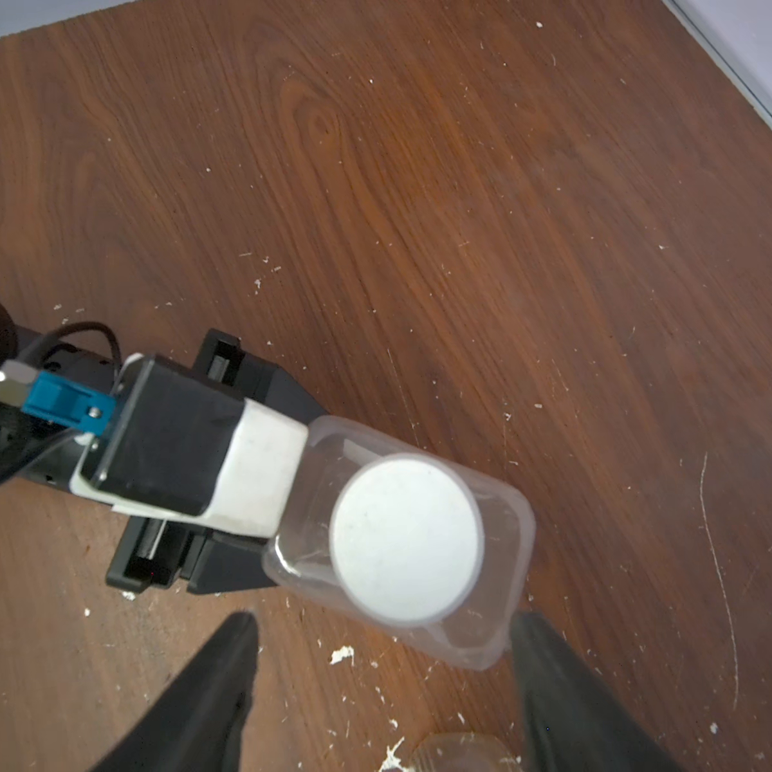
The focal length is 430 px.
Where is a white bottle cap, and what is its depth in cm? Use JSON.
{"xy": [407, 523], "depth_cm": 11.4}
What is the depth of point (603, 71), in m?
0.41
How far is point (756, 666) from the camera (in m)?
0.27
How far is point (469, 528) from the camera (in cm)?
11.4
